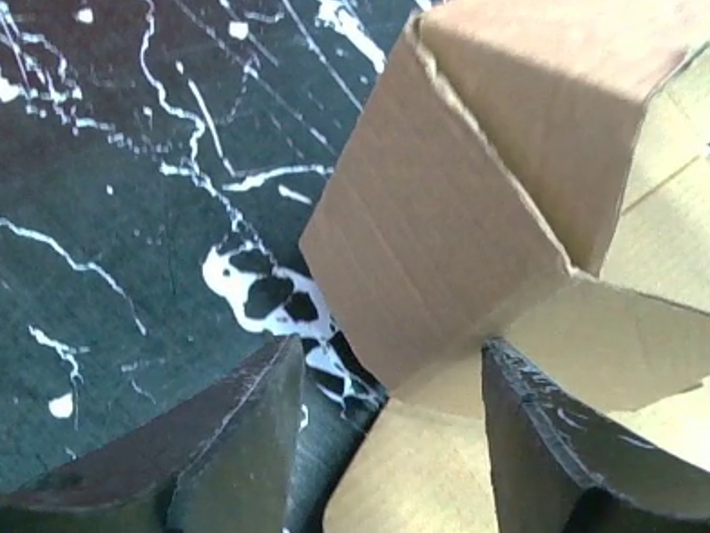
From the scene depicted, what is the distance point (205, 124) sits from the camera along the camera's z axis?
228mm

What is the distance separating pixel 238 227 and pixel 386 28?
0.101 m

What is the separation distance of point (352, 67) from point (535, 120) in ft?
0.484

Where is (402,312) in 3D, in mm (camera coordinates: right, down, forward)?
(11, 11, 165)

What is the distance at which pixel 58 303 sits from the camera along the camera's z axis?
19.5cm

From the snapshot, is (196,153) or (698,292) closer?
(196,153)

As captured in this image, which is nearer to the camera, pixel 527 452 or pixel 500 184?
pixel 527 452

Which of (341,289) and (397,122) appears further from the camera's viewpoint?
(341,289)

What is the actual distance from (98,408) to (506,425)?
11.5 centimetres

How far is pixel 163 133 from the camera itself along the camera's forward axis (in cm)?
22.3

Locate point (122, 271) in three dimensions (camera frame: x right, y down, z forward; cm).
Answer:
(-6.5, 0.1, 20.3)

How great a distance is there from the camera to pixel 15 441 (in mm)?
180

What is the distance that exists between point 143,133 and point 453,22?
129 millimetres

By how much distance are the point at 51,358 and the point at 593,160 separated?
14.7cm

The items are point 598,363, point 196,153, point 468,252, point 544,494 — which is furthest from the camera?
point 196,153

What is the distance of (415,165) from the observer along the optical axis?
141 millimetres

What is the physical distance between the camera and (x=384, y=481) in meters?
0.188

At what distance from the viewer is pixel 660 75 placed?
104 mm

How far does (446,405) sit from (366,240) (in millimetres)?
56

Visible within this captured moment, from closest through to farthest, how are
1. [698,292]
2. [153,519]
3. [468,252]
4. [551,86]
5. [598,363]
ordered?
[153,519] < [551,86] < [468,252] < [598,363] < [698,292]

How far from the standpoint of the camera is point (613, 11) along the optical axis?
0.404 ft

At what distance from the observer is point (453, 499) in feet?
0.618

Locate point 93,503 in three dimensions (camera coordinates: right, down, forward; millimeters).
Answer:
(-24, 22, 66)
